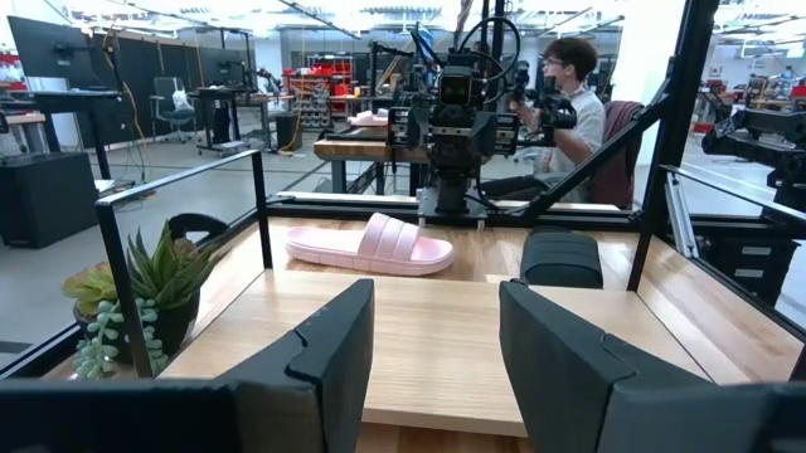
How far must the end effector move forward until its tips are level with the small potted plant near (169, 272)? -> roughly 22.5cm
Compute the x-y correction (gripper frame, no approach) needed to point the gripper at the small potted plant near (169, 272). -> left by 21.9cm, then down by 10.1cm
